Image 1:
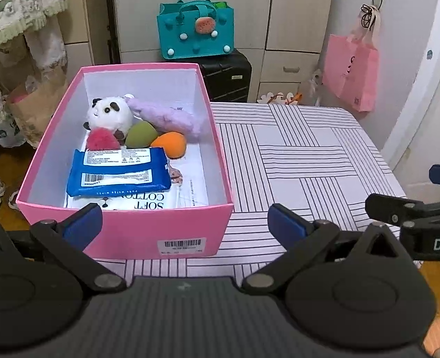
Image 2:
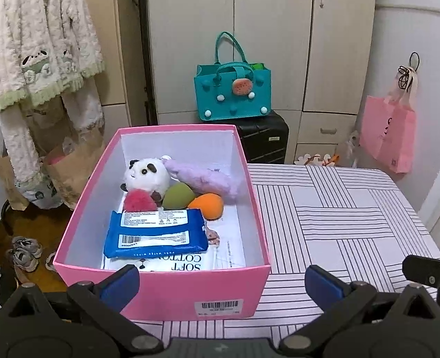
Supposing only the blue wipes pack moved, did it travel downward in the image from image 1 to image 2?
yes

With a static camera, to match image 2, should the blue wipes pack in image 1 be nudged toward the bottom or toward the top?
toward the bottom

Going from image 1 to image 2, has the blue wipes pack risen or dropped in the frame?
dropped

